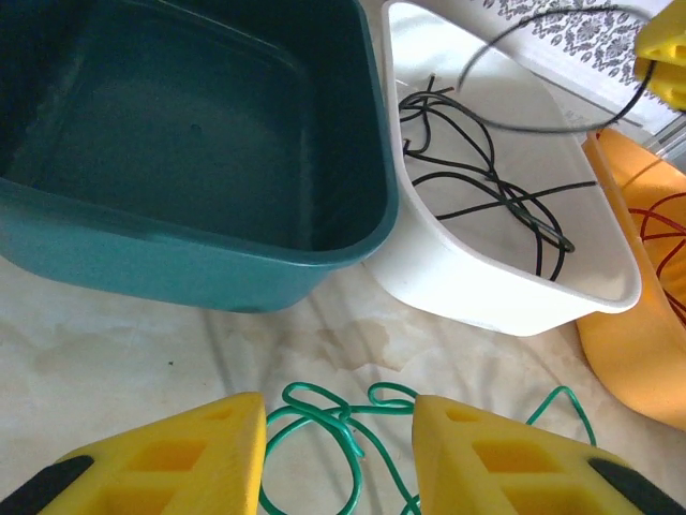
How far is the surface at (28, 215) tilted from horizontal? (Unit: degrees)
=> 79°
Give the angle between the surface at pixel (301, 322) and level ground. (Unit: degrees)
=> 0°
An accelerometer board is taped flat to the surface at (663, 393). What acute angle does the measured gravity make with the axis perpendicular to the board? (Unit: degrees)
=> 79°
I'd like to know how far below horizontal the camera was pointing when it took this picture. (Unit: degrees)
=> 47°
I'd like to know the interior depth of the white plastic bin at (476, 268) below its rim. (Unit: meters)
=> 0.063 meters
